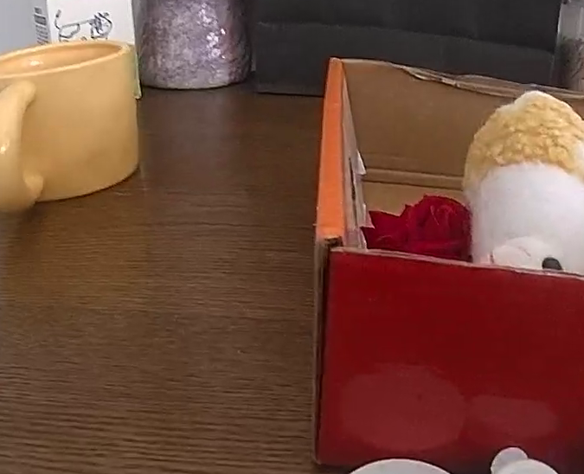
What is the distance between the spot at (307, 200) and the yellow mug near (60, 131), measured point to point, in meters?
0.139 m

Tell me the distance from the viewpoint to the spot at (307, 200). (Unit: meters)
0.349 m

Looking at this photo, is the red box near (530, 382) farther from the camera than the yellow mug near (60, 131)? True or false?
false

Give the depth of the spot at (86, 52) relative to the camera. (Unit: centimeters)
39.0 cm

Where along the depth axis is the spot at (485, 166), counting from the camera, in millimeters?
237 mm

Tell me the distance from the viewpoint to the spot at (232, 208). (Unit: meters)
0.339 m

